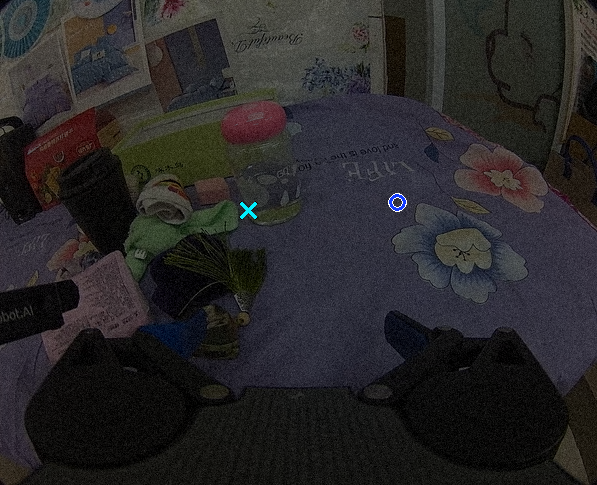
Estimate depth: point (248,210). 306 millimetres
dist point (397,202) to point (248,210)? 171 millimetres
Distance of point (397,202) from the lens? 308 millimetres
